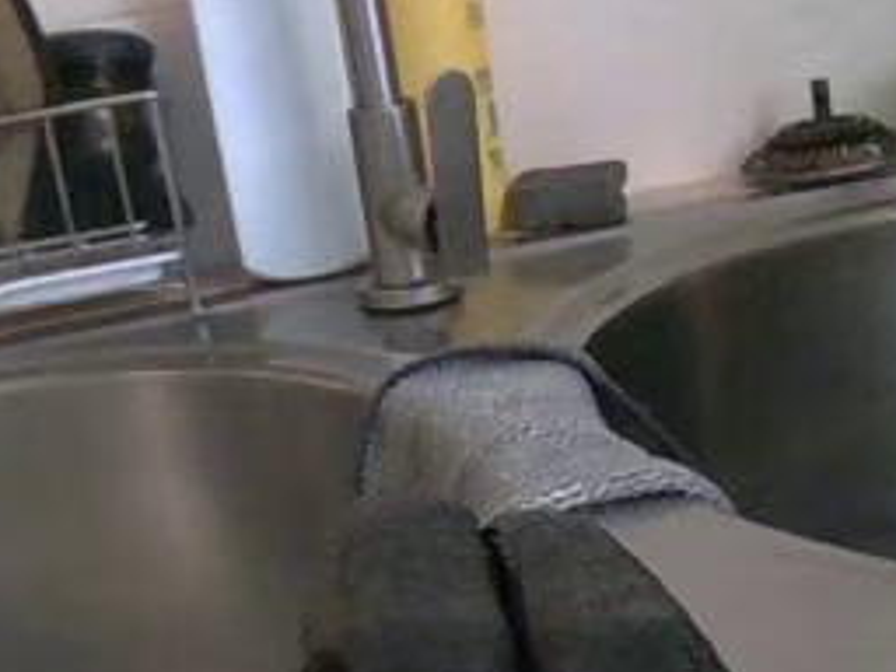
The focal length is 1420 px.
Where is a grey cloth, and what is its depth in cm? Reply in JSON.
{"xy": [495, 432], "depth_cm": 35.7}
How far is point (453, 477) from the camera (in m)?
0.351
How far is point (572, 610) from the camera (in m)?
0.076
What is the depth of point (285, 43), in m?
0.521
